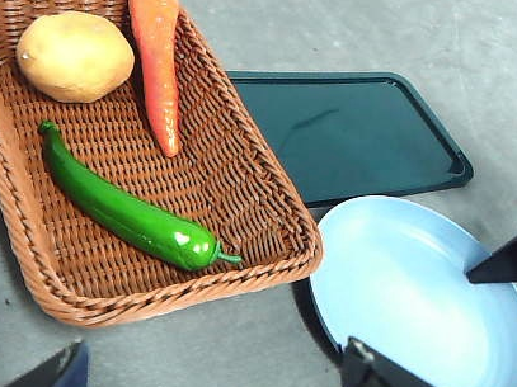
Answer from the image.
Hey, how wide's the potato? Give it in inches. Round it. Don't use digits.

Three inches.

The carrot or the dark-green pepper: which one is nearer the camera?

The dark-green pepper.

Please tell me the depth of the brown wicker basket as seen from the camera. Give it in inches. Round it. Don't use digits.

Thirteen inches.

checking depth order, the flat dark-green tray or the potato nearer the camera?

The potato.

